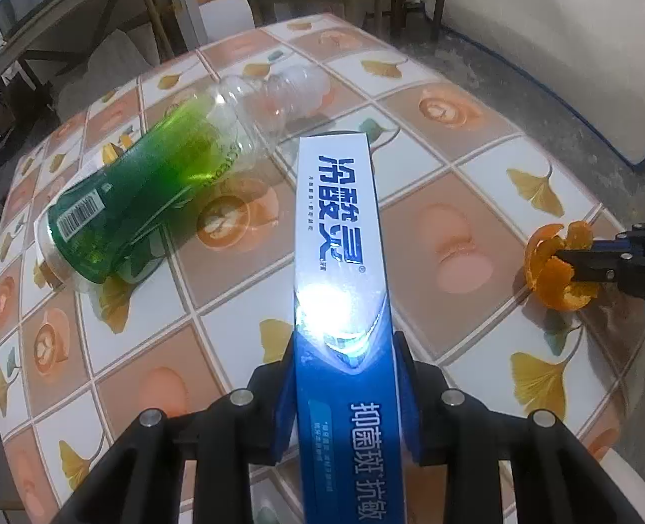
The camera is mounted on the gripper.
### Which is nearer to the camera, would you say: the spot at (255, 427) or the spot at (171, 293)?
the spot at (255, 427)

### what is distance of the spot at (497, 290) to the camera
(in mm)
approximately 156 millimeters

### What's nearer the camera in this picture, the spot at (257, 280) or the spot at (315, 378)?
the spot at (315, 378)

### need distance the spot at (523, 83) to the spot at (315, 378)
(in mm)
approximately 1492 millimeters

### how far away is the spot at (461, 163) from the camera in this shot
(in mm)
approximately 199 millimeters

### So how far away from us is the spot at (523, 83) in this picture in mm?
approximately 977 millimeters

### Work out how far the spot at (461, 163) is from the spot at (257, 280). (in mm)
approximately 162 millimeters

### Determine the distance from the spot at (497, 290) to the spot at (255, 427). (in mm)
approximately 147 millimeters

